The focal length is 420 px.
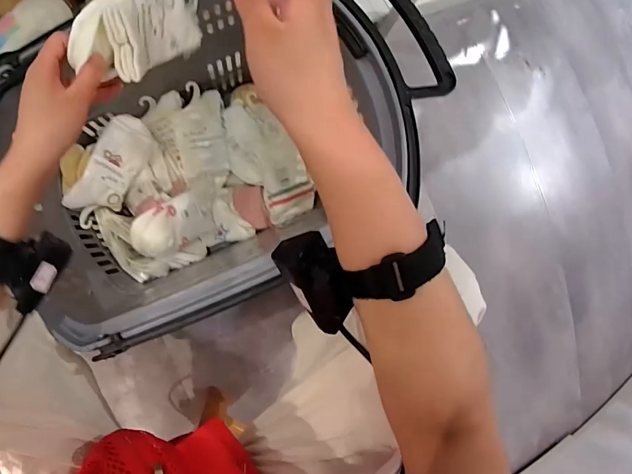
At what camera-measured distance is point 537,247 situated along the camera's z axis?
2.879 feet

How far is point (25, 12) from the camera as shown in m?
0.412

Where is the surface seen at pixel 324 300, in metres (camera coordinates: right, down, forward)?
(0.007, 0.041, 0.270)

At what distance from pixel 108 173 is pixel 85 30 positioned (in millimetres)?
372

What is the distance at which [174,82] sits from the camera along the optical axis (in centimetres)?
60.8

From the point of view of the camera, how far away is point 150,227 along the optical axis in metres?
0.574

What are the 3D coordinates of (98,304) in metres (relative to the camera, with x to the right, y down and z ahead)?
(-0.265, 0.089, 0.464)

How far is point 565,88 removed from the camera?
93.1cm

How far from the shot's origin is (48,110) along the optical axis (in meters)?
0.244

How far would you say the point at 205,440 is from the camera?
13.61 inches

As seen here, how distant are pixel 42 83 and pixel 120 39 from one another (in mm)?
69

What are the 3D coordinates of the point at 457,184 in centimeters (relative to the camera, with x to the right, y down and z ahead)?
(31.0, -10.5, 86.4)

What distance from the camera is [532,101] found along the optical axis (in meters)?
0.919

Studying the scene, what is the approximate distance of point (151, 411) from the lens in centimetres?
77.5

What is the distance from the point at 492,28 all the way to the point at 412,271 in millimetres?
960

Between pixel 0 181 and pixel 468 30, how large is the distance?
1.027 m
